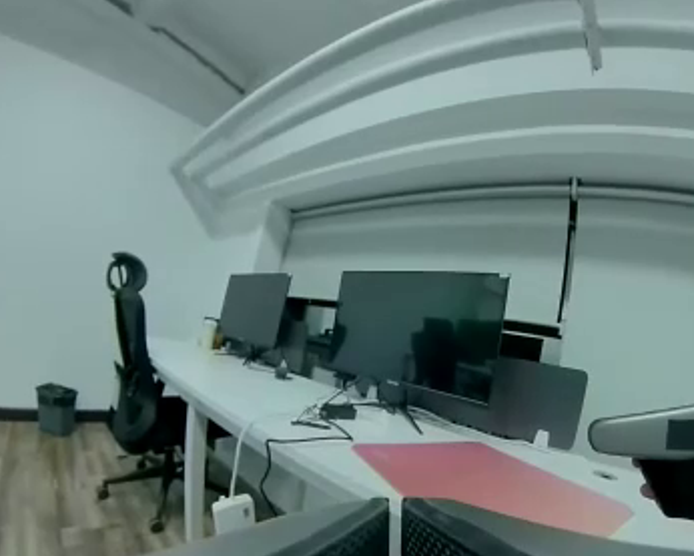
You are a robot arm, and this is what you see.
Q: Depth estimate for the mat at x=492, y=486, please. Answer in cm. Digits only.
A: 41.6
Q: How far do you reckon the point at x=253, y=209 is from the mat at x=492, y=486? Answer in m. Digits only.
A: 2.312
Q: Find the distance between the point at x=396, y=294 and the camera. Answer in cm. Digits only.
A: 97.9
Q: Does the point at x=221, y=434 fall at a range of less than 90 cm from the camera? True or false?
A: false
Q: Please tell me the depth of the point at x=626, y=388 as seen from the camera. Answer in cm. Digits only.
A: 74.5
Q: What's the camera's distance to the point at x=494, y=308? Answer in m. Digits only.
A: 0.743
